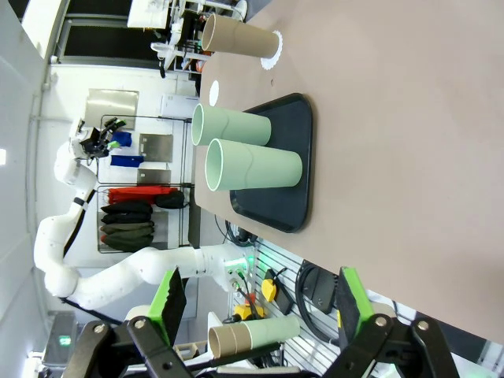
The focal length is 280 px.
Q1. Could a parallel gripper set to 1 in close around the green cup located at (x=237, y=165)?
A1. No

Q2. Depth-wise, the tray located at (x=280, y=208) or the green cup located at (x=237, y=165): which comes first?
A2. The green cup

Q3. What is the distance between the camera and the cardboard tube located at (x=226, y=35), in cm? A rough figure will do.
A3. 51 cm

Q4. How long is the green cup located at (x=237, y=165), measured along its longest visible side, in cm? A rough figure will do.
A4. 17 cm

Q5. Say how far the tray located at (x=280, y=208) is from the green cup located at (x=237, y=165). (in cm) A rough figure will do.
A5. 17 cm

